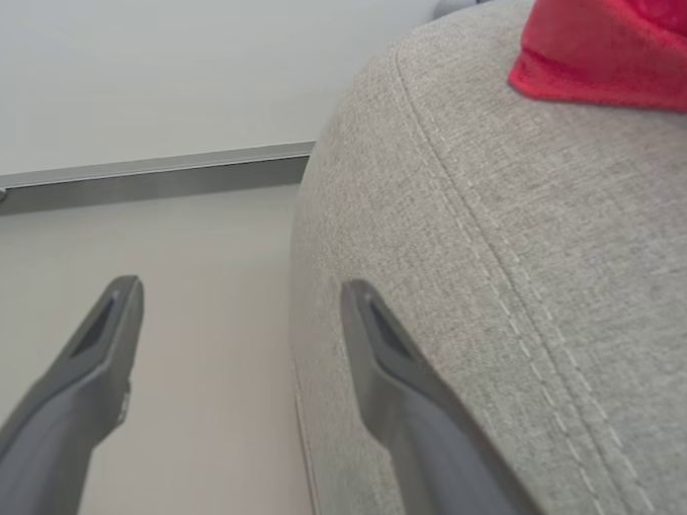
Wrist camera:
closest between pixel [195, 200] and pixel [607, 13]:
pixel [607, 13]
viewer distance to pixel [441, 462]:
7.3 centimeters
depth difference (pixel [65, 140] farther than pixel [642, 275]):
36.2 centimeters
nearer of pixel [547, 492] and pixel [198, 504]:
pixel [547, 492]
